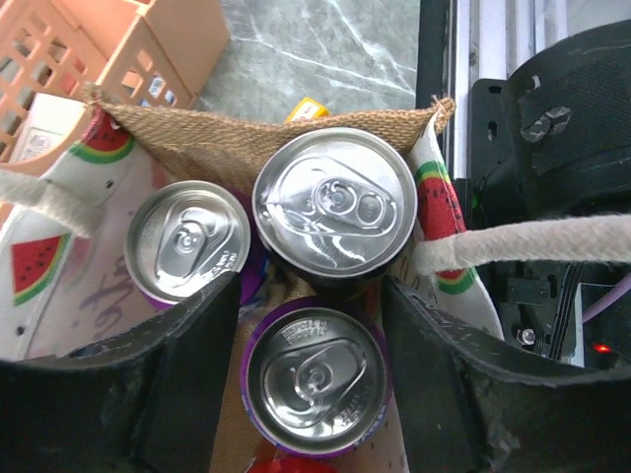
how far away is the tan burlap bag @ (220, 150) from the camera in this shot
Report lengths in inches. Tell me briefly.
Looks like 6.1 inches.
Gripper needs to go left or right to reach the tan burlap bag? Tell me briefly.
Left, that's it.
What depth does the camera see the purple can @ (316, 389) at? Report lengths in inches. Tell me briefly.
The camera is 5.7 inches from the purple can @ (316, 389).
